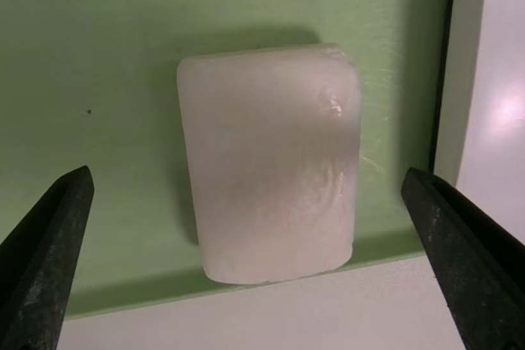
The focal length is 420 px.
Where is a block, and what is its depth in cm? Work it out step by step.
Pixel: (273, 163)
Edges: (189, 174), (359, 154)
Span in the image = √((359 - 189)² + (174 - 154)²) = 171 px
True span ≈ 5.9 cm
Depth = focal length × true span / span in the image = 420 × 5.9 / 171 = 14.5 cm
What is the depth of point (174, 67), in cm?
15.3
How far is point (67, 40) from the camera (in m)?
0.148
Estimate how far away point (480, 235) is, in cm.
9.2
